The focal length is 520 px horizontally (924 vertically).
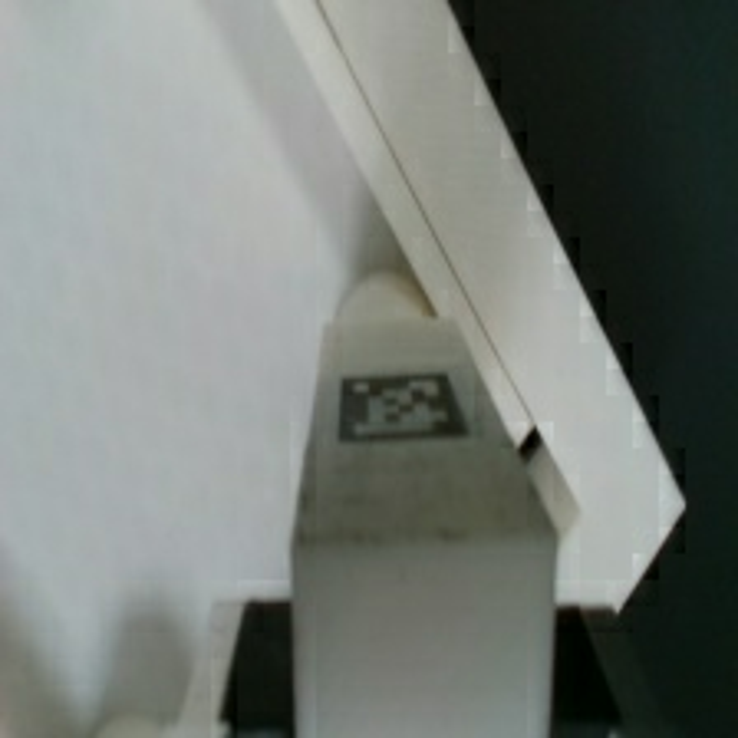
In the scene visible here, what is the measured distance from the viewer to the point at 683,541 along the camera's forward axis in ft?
0.540

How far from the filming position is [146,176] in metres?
0.142

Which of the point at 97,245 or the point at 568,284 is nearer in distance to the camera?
the point at 568,284

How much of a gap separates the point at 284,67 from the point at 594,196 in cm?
8.8

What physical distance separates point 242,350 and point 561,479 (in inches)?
3.55

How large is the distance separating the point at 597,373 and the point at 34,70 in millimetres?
149

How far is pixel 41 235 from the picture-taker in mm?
143

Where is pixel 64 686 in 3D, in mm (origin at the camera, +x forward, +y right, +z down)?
(165, -98, 58)

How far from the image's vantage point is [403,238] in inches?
4.76

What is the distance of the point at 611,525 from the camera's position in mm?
131

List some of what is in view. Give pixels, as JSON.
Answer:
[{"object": "leg", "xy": [410, 495]}]

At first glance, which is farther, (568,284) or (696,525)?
(696,525)

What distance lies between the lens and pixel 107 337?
0.487 feet

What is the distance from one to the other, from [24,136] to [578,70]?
0.488ft

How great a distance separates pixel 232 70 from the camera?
0.453 feet

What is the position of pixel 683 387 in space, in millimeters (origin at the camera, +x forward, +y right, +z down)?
(157, 93, 4)

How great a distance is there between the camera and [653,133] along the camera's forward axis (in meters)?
0.145
